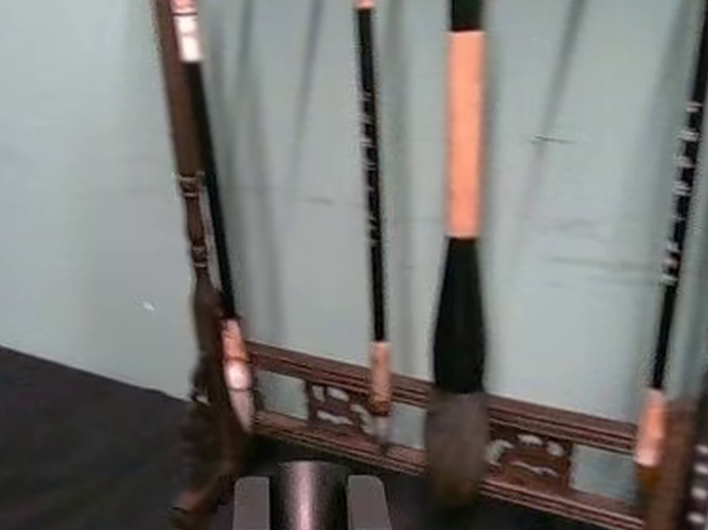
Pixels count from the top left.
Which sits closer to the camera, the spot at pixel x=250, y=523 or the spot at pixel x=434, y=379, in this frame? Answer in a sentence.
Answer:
Checking the spot at pixel x=250, y=523 against the spot at pixel x=434, y=379, the one with less depth is the spot at pixel x=250, y=523.
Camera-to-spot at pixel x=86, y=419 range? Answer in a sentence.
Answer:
The camera sees the spot at pixel x=86, y=419 at a depth of 537 mm.
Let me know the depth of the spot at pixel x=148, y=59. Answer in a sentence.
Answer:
The depth of the spot at pixel x=148, y=59 is 444 mm.
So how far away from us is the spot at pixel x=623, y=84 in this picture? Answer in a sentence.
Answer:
From where the picture was taken, the spot at pixel x=623, y=84 is about 331 mm away.
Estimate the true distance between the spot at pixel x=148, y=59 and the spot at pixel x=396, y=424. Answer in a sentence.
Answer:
Measured in 3D, the distance from the spot at pixel x=148, y=59 to the spot at pixel x=396, y=424 is 261 mm.
